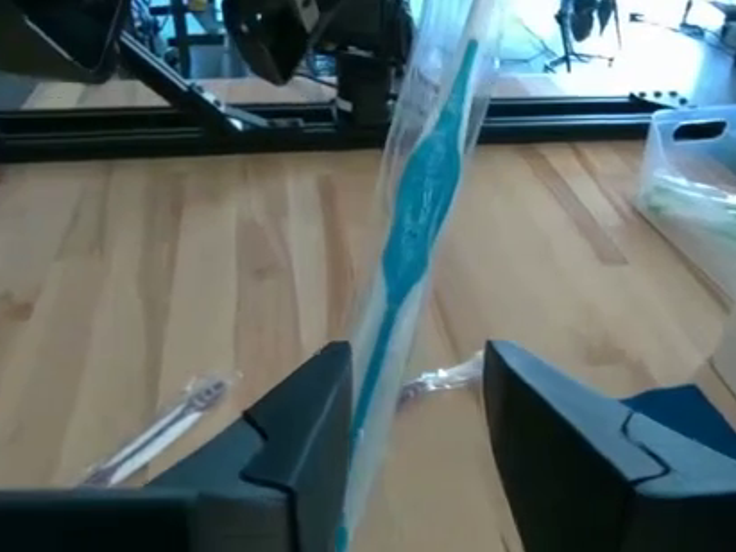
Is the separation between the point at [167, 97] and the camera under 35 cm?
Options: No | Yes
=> No
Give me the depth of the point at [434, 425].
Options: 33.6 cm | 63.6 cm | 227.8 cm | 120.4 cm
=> 33.6 cm
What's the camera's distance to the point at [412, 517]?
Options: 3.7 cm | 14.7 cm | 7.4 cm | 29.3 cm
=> 29.3 cm
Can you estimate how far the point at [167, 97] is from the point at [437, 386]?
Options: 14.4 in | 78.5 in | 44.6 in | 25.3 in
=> 14.4 in
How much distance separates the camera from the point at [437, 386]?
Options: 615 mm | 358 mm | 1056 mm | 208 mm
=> 358 mm
